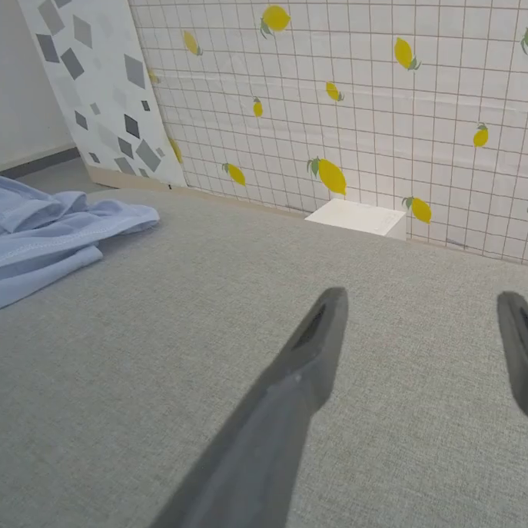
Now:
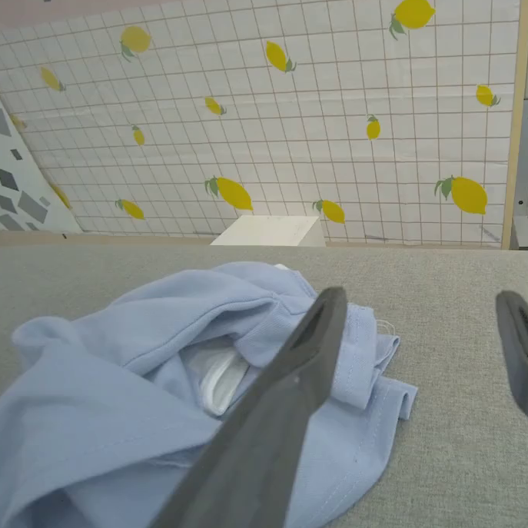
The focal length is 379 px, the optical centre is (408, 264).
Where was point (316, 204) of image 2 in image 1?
[406, 200]
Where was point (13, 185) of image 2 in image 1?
[136, 133]
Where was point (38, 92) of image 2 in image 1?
[178, 53]
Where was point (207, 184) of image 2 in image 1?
[309, 163]
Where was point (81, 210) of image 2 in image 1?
[190, 166]
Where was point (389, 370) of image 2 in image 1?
hidden
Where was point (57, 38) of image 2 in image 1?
[205, 7]
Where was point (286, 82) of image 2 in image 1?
[406, 79]
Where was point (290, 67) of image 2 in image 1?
[414, 65]
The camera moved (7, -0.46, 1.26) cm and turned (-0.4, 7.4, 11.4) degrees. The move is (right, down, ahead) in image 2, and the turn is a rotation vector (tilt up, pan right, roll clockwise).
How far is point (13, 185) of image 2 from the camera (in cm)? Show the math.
In image 1: (136, 133)
Lens distortion: too large to triangulate
Depth ≈ 107.3 cm
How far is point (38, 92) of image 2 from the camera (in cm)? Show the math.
In image 1: (178, 53)
Lens distortion: too large to triangulate
Depth ≈ 88.5 cm
